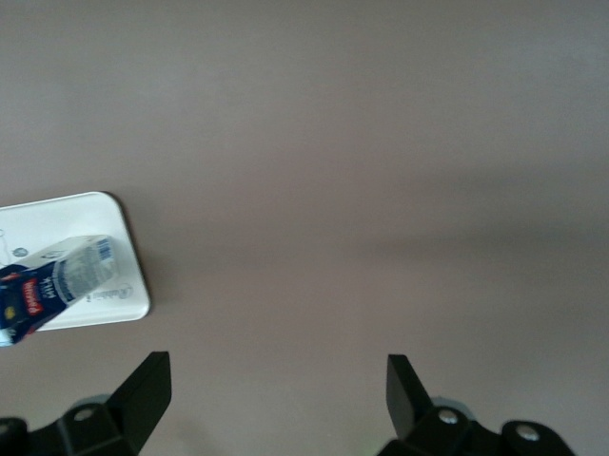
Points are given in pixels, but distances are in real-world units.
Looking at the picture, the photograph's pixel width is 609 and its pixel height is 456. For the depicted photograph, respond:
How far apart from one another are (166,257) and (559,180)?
1.910 ft

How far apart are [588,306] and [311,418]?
18.84 inches

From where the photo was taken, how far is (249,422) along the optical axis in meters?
0.664

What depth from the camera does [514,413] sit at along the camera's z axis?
1.996 feet

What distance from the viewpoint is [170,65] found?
0.498 meters

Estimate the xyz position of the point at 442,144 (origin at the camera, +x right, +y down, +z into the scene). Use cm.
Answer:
(18.3, -11.5, 49.7)

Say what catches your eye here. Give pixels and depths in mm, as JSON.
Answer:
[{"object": "milk", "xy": [48, 285], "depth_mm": 455}]

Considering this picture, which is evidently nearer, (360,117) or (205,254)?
(360,117)

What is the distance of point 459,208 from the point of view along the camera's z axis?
519 mm

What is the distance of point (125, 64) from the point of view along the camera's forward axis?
0.503 metres

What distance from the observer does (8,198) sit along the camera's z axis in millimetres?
579

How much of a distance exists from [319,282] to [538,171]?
344 mm

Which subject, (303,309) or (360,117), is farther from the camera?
(303,309)

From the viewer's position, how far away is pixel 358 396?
627 mm

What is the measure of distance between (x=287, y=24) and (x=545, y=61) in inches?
12.92

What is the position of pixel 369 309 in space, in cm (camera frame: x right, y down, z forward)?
(9.8, 12.5, 57.7)

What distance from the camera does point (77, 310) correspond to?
0.623 metres

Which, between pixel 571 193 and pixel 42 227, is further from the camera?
pixel 42 227
